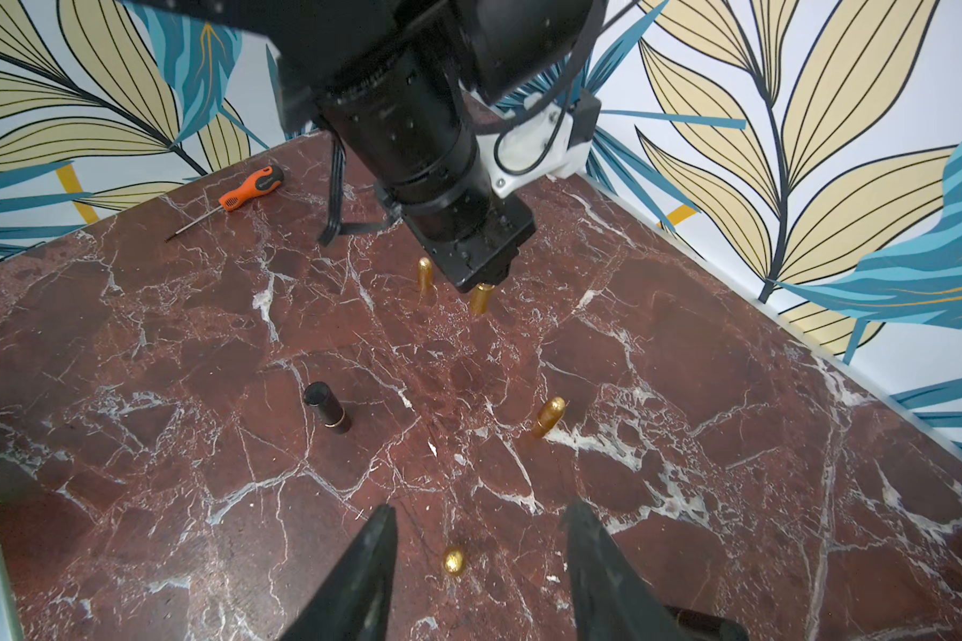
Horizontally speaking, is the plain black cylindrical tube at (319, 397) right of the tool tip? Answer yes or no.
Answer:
no
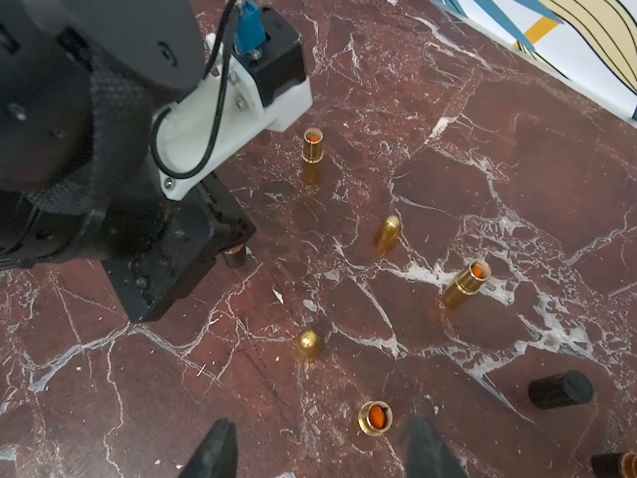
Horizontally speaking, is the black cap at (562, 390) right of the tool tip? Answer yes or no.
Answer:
yes
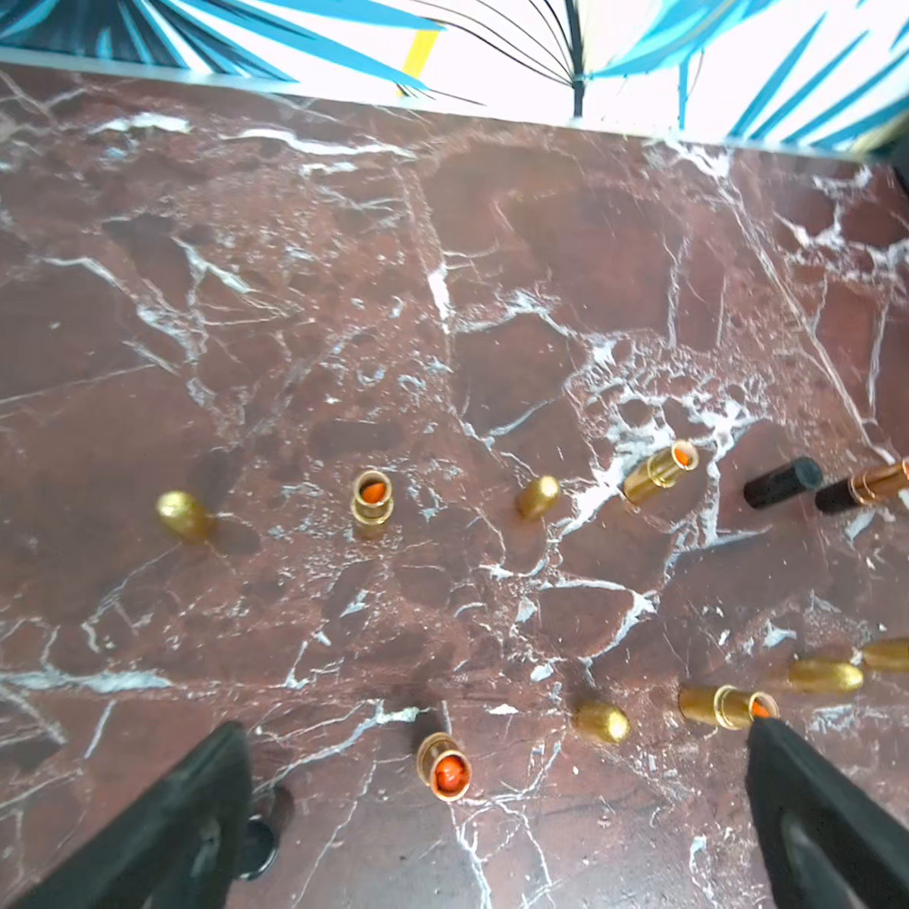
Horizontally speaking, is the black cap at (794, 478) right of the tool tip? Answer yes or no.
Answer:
yes
